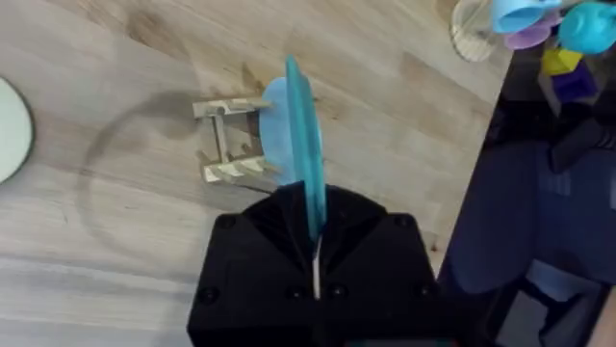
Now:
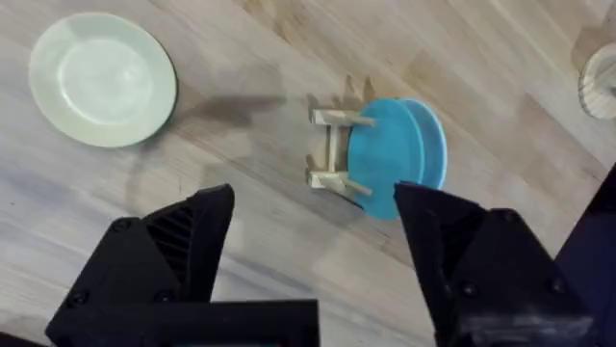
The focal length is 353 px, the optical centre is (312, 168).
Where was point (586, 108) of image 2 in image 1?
[461, 54]
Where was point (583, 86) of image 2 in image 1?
[454, 35]
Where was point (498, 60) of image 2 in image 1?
[369, 24]
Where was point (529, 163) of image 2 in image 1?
[422, 115]
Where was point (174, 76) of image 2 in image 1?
[22, 103]
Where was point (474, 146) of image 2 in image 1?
[366, 110]
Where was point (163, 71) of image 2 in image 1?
[6, 101]
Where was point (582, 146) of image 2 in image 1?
[466, 89]
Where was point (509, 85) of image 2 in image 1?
[386, 46]
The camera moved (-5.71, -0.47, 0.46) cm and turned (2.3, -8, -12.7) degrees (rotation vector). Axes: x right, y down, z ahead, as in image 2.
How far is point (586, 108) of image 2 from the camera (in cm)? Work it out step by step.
Same point in image 1: (461, 54)
Lens distortion: small
With the camera's turn undone = (461, 54) rotated by (-2.3, 8, 12.7) degrees = (543, 105)
Disparity in x = 543 - 586 = -43 px
Pixels from centre = 543 - 312 = 231 px
Depth = (focal length * move right - pixels from centre * move ahead) / disparity = (353 * (-5.71) - 231 * 0.46) / (-43) = (-2015.63 - 106.26) / (-43) = -2121.89 / (-43) = 49.3 cm
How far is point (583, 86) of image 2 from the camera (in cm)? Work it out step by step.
Same point in image 1: (454, 35)
Lens distortion: small
With the camera's turn undone = (454, 35) rotated by (-2.3, 8, 12.7) degrees = (539, 84)
Disparity in x = 539 - 583 = -44 px
Pixels from centre = 539 - 312 = 227 px
Depth = (focal length * move right - pixels from centre * move ahead) / disparity = (353 * (-5.71) - 227 * 0.46) / (-44) = (-2015.63 - 104.42) / (-44) = -2120.05 / (-44) = 48.2 cm
